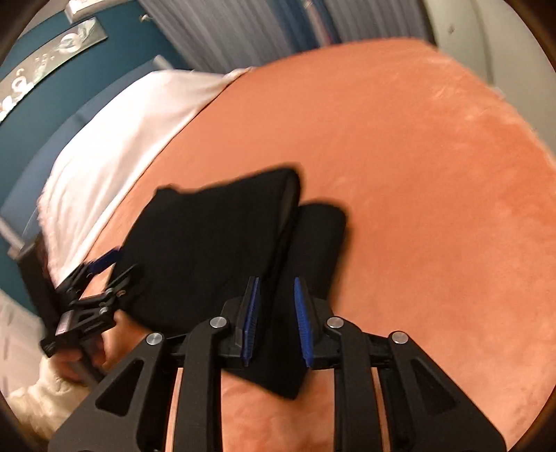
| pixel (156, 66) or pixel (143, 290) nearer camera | pixel (143, 290) |
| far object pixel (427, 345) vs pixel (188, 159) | pixel (188, 159) |
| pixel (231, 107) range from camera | 66.6 centimeters |
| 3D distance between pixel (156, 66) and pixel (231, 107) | 160.8 centimeters |
